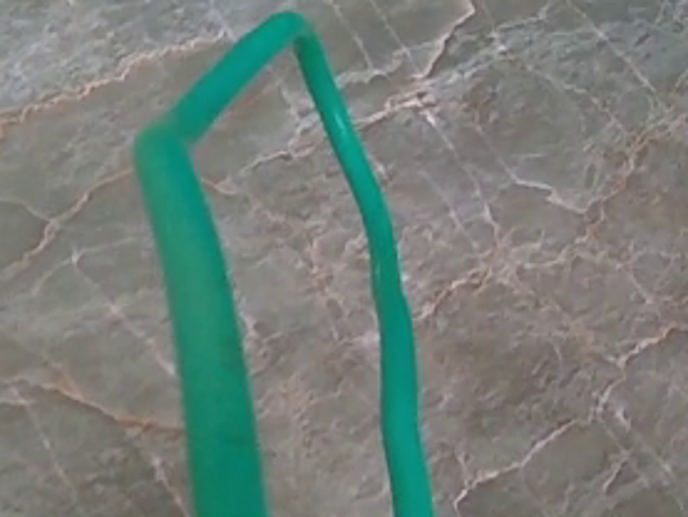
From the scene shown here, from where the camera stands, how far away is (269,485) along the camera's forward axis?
0.435ft

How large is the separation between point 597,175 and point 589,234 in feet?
0.03

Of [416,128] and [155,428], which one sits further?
[416,128]

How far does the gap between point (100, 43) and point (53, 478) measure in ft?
0.21

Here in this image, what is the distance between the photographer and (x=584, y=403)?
0.15 m

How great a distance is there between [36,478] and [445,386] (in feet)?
0.19

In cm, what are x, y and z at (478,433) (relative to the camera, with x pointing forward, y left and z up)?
(14.1, -2.0, -2.6)

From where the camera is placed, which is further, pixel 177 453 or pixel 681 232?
pixel 681 232

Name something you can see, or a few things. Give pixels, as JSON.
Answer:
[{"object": "green cable", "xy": [214, 411]}]

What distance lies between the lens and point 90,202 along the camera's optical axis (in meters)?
0.14

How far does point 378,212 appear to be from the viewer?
0.15 meters

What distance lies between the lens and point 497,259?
15.0cm

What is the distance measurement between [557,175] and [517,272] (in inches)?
0.72

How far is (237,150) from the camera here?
0.477 ft

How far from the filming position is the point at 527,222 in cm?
15.3

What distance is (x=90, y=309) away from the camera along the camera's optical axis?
0.13m

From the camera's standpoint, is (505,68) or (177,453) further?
(505,68)

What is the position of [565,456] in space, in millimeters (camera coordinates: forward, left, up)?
(143, -33, -30)
